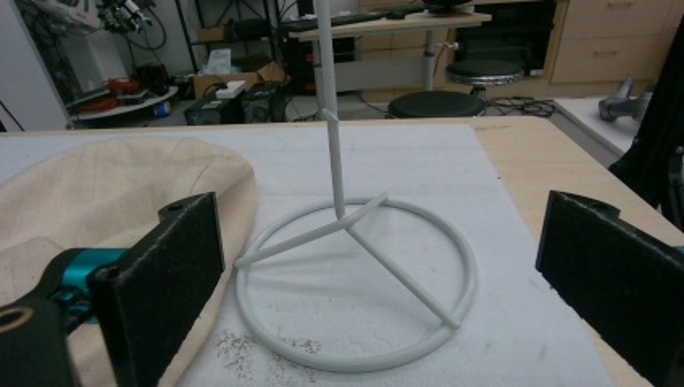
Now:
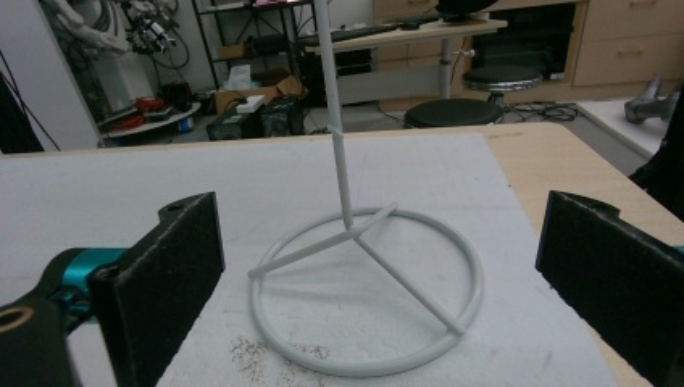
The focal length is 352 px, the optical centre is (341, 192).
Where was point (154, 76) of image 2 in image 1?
[128, 57]
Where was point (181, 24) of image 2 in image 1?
[157, 3]
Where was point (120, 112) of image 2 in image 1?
[91, 93]
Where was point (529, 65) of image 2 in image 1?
[510, 60]
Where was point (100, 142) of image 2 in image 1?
[69, 124]
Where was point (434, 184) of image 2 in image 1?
[424, 175]
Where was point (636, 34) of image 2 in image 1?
[611, 35]
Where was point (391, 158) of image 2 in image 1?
[379, 148]
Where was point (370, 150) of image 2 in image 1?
[358, 139]
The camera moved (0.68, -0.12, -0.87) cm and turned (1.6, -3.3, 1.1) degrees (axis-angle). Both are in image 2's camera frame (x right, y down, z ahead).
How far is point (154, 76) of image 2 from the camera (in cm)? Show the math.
Match in image 1: (128, 57)
Lens distortion: small
Corrected for the turn = (128, 57) rotated by (-1.6, 3.3, -1.1) degrees = (154, 76)
Parallax in x = 154 − 154 = 0 px, too small to triangulate
Estimated depth ≈ 300.8 cm
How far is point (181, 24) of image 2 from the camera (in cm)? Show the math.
Match in image 1: (157, 3)
Lens distortion: small
Corrected for the turn = (157, 3) rotated by (-1.6, 3.3, -1.1) degrees = (181, 24)
Parallax in x = 181 − 181 = 0 px, too small to triangulate
Estimated depth ≈ 293.7 cm
